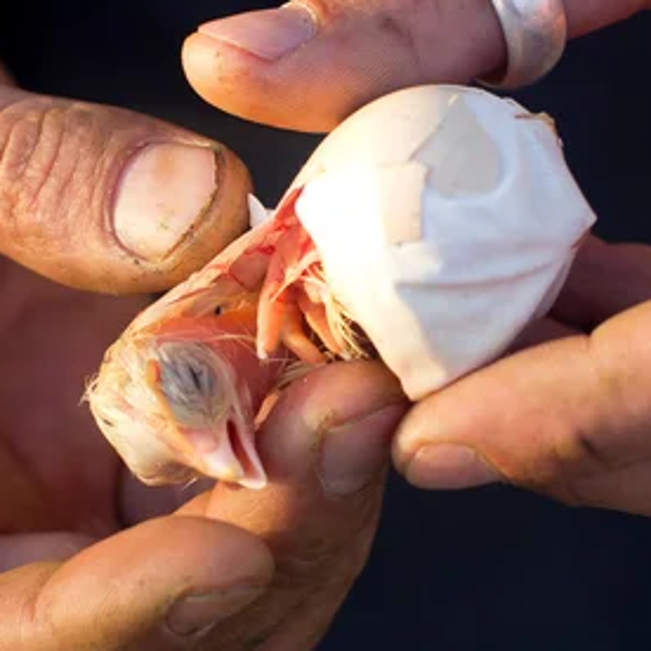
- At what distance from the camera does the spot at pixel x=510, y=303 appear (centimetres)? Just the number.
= 25.2
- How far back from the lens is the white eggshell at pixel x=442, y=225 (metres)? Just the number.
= 0.245
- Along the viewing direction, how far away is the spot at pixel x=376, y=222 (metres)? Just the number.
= 0.244
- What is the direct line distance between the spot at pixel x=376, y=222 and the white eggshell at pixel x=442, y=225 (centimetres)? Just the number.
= 0.8
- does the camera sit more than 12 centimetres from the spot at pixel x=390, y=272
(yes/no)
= yes
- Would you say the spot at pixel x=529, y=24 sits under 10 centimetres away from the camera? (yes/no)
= no
